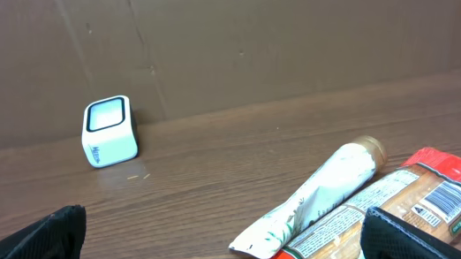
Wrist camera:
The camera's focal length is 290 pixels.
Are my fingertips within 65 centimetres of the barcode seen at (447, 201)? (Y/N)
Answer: Y
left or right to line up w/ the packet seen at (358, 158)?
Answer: Going by the photo, right.
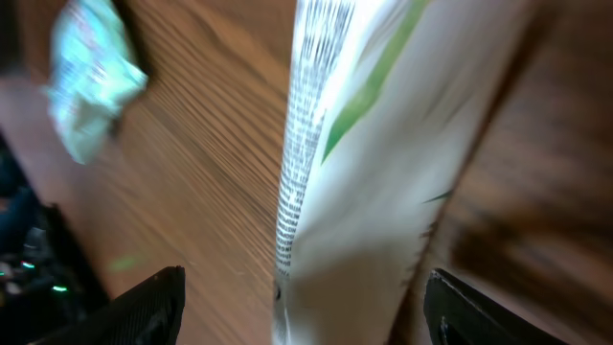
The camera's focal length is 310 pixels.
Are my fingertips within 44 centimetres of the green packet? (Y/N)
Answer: Y
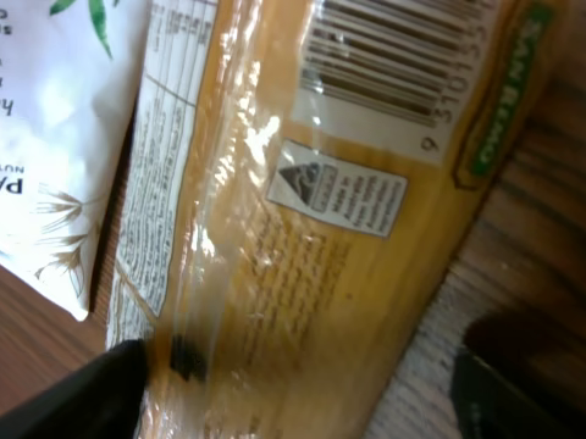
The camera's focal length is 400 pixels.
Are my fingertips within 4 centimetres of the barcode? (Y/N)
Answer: N
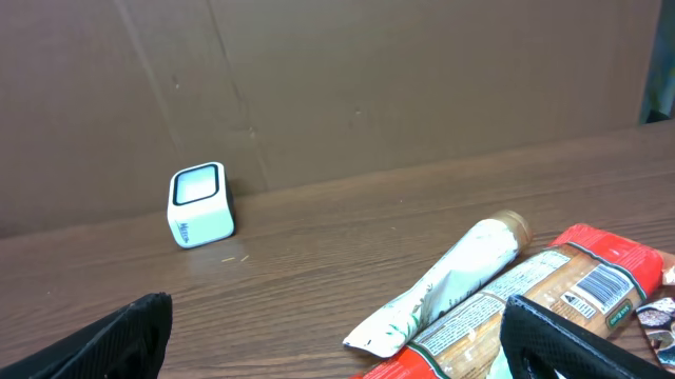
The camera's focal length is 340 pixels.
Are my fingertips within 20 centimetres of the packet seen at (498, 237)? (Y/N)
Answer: N
